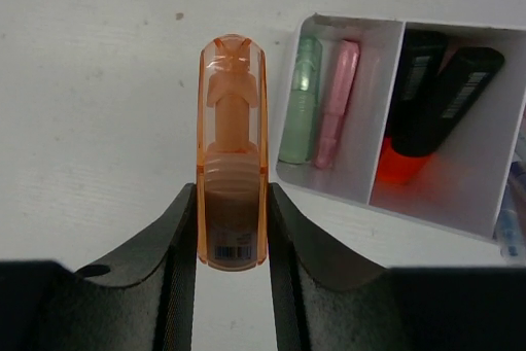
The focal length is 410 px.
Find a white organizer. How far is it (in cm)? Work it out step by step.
Pixel: (454, 195)
Opposite edges: (406, 218), (423, 23)
Span in pixels = sqrt((423 - 406)^2 + (218 - 23)^2) = 196 px
Real span ≈ 9.5 cm
Distance = focal length * real span / span in pixels = 410 * 9.5 / 196 = 19.9 cm
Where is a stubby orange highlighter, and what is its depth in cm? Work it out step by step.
Pixel: (233, 133)
Opposite edges: (232, 35), (232, 270)
Span in pixels = 270 - 35 = 235 px
Real span ≈ 7.7 cm
Distance = focal length * real span / span in pixels = 410 * 7.7 / 235 = 13.4 cm
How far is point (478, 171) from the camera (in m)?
0.196
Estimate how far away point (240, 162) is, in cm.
12.8
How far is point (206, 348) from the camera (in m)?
0.310
